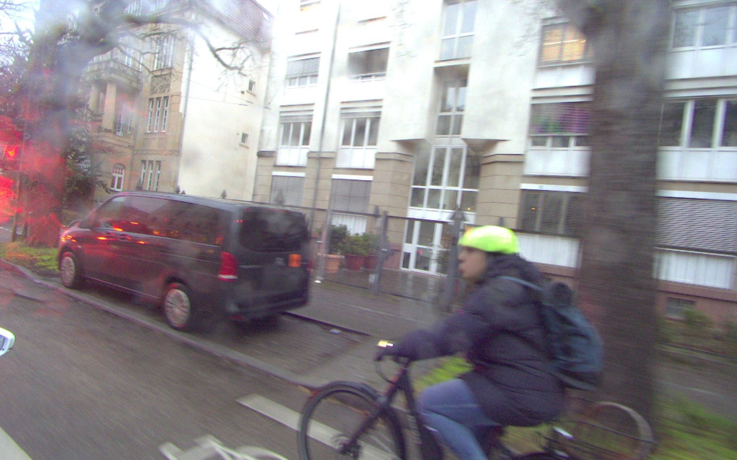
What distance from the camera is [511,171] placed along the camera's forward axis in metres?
13.6

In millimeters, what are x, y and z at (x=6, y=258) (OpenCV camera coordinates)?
(-8036, 385, 8368)

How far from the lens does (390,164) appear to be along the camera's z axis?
16019 mm

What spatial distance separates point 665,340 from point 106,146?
29.4 metres

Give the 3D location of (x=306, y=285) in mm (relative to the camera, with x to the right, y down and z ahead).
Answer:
(-993, 672, 5875)

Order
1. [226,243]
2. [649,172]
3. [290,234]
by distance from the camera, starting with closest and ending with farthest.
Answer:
[649,172] → [226,243] → [290,234]

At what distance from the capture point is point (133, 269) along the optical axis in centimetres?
576

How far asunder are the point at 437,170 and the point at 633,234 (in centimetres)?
1418

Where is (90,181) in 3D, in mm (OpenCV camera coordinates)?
(-16423, -3352, 22230)

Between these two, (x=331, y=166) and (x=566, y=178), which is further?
(x=331, y=166)

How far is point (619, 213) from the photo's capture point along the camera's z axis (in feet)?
10.6

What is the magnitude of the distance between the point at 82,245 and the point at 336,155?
474 inches

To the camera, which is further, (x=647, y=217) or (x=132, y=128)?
(x=132, y=128)

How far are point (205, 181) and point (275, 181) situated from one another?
29.7 ft

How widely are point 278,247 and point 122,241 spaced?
2.64 metres

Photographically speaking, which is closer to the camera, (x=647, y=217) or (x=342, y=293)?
(x=647, y=217)

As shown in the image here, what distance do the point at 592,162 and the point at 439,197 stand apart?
13560mm

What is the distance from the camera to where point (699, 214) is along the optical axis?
11073mm

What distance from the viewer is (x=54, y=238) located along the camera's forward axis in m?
9.45

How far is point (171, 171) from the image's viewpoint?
2358 centimetres

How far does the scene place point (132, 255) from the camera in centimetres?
583

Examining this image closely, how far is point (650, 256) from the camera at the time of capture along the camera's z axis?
3.17m

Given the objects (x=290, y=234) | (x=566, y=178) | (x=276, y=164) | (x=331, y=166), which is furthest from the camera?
(x=276, y=164)
